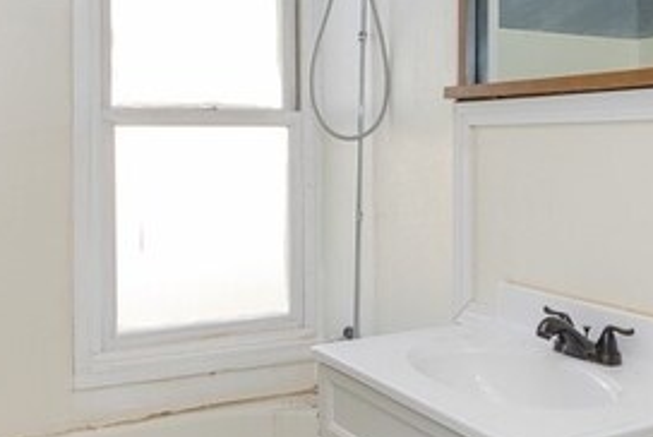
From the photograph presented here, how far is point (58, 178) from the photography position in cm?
222

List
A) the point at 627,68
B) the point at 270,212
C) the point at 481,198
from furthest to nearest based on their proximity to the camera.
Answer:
the point at 270,212 → the point at 481,198 → the point at 627,68

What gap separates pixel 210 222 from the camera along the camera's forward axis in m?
2.51

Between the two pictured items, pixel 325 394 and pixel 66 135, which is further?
pixel 66 135

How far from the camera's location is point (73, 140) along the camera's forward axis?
2.23 m

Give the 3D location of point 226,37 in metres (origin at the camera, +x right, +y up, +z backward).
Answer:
(-0.32, 0.59, -2.47)

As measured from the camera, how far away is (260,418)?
2.46 metres

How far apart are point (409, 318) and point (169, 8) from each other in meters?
1.18

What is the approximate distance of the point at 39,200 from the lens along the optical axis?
2.21 metres

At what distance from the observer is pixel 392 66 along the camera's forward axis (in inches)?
84.5

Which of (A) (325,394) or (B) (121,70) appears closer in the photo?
(A) (325,394)

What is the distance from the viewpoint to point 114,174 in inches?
91.4

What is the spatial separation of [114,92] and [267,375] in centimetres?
102

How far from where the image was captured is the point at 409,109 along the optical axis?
81.9 inches

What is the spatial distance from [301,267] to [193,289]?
14.2 inches

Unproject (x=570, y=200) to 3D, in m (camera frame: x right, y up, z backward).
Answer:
(0.49, 0.04, -1.55)

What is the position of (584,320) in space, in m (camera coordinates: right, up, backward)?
(0.50, -0.19, -1.51)

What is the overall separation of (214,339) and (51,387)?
50 centimetres

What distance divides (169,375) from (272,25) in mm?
1153

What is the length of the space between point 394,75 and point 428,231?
453mm

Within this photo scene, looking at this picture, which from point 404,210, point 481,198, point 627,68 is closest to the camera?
point 627,68

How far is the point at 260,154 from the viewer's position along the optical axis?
2555 millimetres

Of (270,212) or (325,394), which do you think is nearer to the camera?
(325,394)
